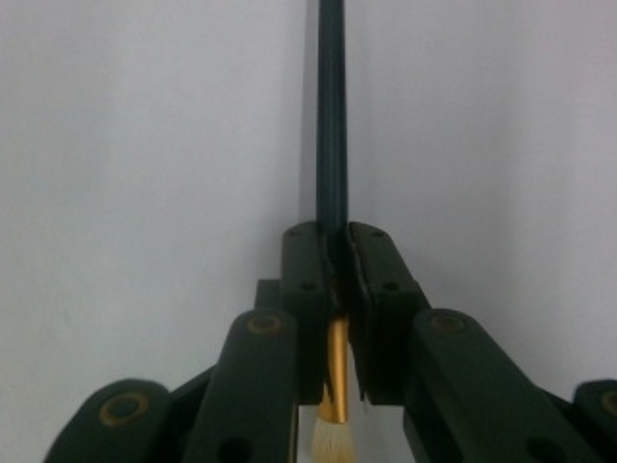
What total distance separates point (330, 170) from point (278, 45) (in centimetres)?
4.2

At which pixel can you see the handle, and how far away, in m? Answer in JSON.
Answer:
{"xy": [328, 116], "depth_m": 0.100}

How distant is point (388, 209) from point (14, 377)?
10.7 cm

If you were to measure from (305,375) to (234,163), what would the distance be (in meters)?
0.058

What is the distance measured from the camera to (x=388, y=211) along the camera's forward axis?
115 mm

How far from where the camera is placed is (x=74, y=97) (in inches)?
4.13

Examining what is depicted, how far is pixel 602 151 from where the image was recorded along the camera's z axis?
0.122 m

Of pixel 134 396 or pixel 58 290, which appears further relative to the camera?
pixel 58 290

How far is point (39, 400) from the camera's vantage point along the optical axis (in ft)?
0.343

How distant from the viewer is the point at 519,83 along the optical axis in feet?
0.390

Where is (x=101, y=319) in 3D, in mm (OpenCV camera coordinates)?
(-54, 23, 106)

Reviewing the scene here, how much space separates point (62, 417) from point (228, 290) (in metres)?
0.054

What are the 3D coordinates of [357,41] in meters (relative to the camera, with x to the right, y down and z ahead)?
(0.013, -0.051, 0.113)

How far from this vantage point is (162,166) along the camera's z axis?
0.108 m

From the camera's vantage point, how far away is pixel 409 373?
7.6 centimetres

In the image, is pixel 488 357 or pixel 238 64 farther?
pixel 238 64

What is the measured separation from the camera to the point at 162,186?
108mm
